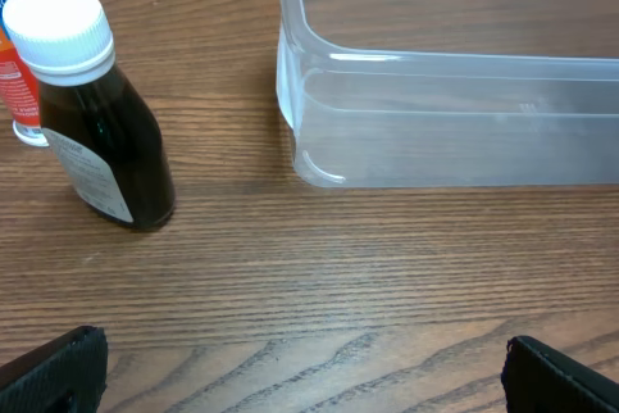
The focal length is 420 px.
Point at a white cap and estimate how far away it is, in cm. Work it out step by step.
Pixel: (55, 22)
Opposite edges: (17, 52), (103, 15)
Apparent size = √((103 − 17)² + (52 − 15)²) = 94 px
True size ≈ 2.9 cm
Distance from the camera = focal length × true size ÷ apparent size = 420 × 2.9 ÷ 94 = 13.0 cm
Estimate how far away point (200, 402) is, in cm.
17.3
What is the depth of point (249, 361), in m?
0.184
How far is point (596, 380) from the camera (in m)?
0.071
